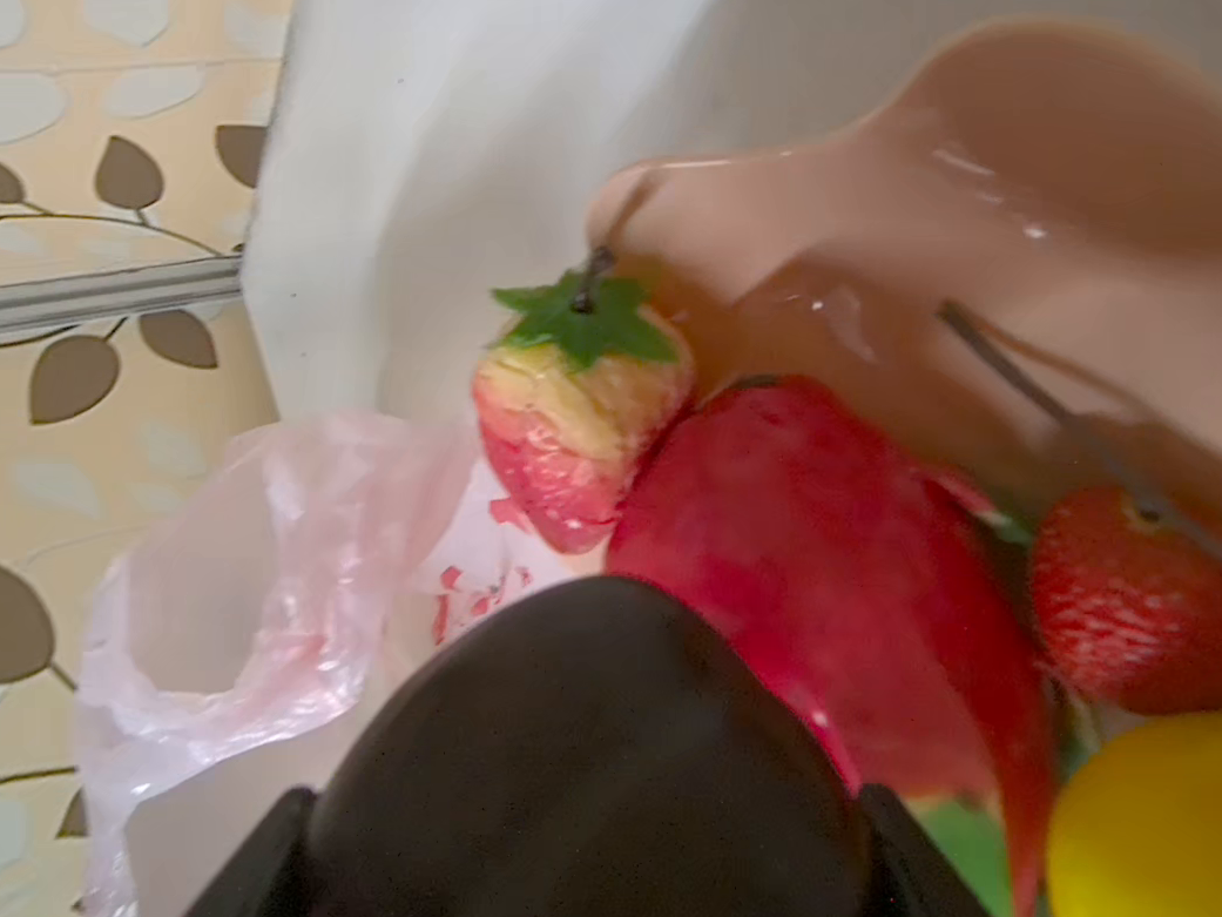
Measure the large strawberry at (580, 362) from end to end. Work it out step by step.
Physical span ≈ 5.5 cm
Endpoints: (505, 486), (631, 281)
Span in the image = √((631 − 505)² + (486 − 281)²) = 241 px
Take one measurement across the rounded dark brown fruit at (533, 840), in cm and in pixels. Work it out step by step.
Physical span ≈ 5.6 cm
Endpoints: (308, 840), (869, 840)
Span in the image = 869 − 308 = 561 px
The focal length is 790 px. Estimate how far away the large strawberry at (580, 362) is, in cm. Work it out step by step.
Depth = focal length × physical span ÷ span in the image = 790 × 5.5 ÷ 241 = 18.0 cm
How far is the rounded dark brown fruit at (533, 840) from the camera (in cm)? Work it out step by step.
Depth = focal length × physical span ÷ span in the image = 790 × 5.6 ÷ 561 = 7.9 cm
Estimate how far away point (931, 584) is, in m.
0.149
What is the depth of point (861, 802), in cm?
9.2
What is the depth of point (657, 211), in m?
0.180
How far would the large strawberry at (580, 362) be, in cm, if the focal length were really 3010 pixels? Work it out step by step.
Depth = focal length × physical span ÷ span in the image = 3010 × 5.5 ÷ 241 = 68.7 cm
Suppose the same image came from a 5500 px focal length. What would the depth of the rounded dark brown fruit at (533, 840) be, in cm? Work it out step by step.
Depth = focal length × physical span ÷ span in the image = 5500 × 5.6 ÷ 561 = 54.9 cm
